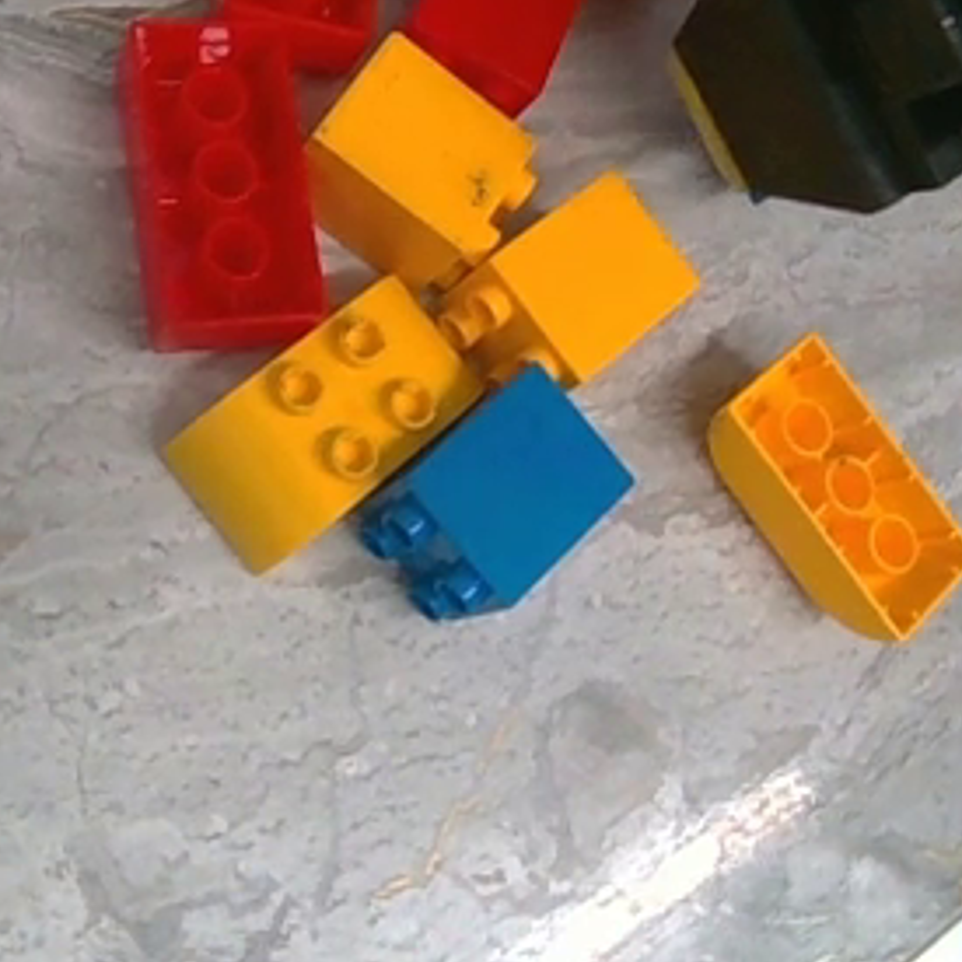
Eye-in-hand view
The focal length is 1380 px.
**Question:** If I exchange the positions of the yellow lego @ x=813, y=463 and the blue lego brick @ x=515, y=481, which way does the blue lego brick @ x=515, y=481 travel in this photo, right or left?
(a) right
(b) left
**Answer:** (a)

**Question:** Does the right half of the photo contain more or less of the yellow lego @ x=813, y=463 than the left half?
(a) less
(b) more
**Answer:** (b)

